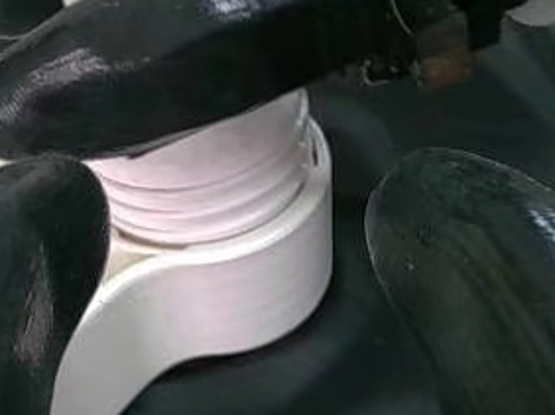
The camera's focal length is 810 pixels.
[request] If I'm looking through this camera, how far away is the corner socket at (227, 264) (cm)? Answer in a sentence.
[reply] The corner socket at (227, 264) sits about 18.5 centimeters away.
[request] Camera-to-point at (422, 0) range (cm)? Answer in a sentence.
[reply] It's about 12.3 centimeters away.
[request] Estimate, in the real 3D scene, the distance from the corner socket at (227, 264) to the point at (50, 67). Give it in cm. Answer in a sentence.
[reply] They're about 8.0 centimeters apart.
[request] Using depth, how far is the point at (107, 30) from the point at (422, 0) (cm)? Tell me briefly.
[reply] Roughly 4.8 centimeters.
[request] Is the point at (435, 77) further away from the camera than the point at (213, 201)?
[reply] No
[request] Report the depth difference of the point at (353, 368) with respect to the point at (107, 30). Give it in cm. Tell me briefly.
[reply] Looks like 8.6 centimeters.
